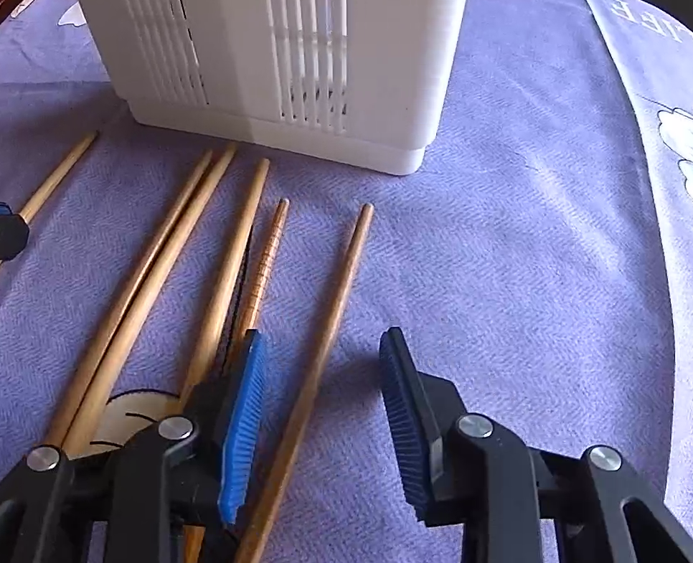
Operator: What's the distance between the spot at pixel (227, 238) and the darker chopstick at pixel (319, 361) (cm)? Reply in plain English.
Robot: Just about 5.4 centimetres.
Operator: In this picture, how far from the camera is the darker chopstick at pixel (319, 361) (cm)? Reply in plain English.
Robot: It's about 12.7 centimetres away.
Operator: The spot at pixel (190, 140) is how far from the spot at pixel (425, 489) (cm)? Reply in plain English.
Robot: It comes to 15.7 centimetres.
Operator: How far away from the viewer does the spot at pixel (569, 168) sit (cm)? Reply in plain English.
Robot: I'd say 16.9 centimetres.
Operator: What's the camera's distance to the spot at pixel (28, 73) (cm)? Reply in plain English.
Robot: About 20.0 centimetres from the camera.
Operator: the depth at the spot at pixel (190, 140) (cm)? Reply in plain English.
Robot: The spot at pixel (190, 140) sits about 16.9 centimetres away.
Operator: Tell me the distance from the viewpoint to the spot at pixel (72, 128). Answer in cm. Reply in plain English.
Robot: I'd estimate 17.4 centimetres.
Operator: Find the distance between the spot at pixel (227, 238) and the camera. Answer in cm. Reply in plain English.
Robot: About 14.8 centimetres.
